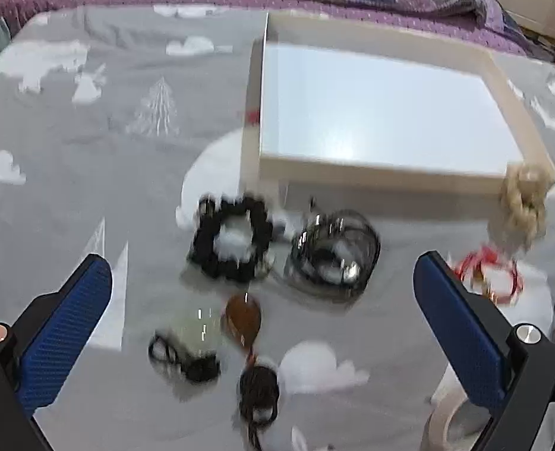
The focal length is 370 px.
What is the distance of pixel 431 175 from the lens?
0.299 metres

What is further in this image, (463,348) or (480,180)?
(480,180)

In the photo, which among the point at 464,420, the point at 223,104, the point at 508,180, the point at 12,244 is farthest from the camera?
the point at 223,104

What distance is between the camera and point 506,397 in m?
0.057

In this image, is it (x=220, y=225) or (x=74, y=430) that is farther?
(x=220, y=225)

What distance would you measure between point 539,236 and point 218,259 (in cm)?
31.8

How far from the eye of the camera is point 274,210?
296mm

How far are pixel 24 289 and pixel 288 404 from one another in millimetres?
207

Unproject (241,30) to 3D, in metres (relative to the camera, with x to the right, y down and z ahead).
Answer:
(-0.045, -0.248, 0.421)

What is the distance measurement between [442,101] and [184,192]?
31.8cm

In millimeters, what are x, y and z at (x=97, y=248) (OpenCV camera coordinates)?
(-137, 22, 258)

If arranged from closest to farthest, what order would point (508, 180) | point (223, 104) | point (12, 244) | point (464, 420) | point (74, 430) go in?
point (74, 430) → point (464, 420) → point (12, 244) → point (508, 180) → point (223, 104)

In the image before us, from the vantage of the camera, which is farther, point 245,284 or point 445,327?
point 245,284

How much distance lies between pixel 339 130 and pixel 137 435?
314 millimetres

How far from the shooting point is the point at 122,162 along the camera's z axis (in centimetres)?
30.1

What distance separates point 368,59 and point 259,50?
0.138 meters

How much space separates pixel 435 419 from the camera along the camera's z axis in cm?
21.3

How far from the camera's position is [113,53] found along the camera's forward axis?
1.227ft

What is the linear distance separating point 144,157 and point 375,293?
22.5 centimetres

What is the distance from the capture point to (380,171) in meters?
0.294

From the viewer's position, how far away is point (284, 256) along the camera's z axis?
0.912 ft

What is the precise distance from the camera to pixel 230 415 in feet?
0.709

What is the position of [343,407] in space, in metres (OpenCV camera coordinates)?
(0.045, 0.125, 0.226)
